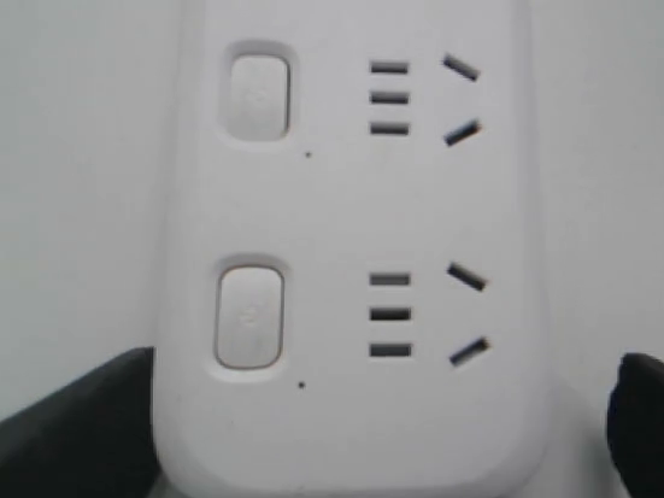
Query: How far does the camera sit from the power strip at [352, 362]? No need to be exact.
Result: 9 centimetres
